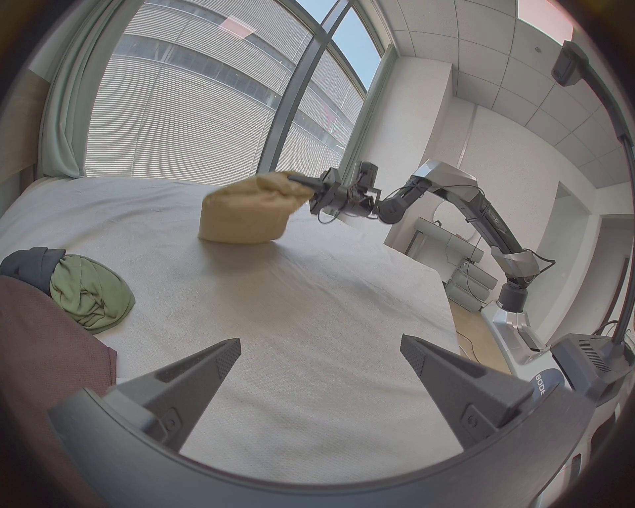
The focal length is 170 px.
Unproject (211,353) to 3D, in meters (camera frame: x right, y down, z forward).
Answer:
(-0.051, 0.048, 0.067)

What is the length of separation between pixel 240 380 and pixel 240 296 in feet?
0.45

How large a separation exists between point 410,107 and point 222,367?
8.501ft

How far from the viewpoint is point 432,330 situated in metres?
0.36

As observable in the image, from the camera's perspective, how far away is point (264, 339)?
209 millimetres

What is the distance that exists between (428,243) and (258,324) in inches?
105.42

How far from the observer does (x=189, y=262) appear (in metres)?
0.27

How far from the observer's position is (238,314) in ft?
0.74

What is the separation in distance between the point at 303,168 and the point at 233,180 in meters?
0.74

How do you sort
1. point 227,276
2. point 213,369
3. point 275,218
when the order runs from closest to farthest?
point 213,369 → point 227,276 → point 275,218

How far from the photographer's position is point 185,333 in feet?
0.54

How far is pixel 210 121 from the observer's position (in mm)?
840

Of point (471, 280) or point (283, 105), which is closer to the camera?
point (283, 105)

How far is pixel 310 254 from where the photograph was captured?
0.52 m

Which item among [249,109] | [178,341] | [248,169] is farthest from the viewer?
[248,169]

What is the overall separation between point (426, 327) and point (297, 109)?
1.67 m

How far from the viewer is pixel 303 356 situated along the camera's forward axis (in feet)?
0.68

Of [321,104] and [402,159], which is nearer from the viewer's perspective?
[321,104]

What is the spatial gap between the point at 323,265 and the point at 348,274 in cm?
7.7

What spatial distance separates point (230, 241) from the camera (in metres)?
0.38

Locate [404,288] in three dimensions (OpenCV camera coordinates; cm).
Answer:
(29.7, 11.8, 54.1)

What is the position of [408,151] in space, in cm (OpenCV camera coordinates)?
(104.9, -119.1, 165.5)

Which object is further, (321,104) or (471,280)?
(471,280)
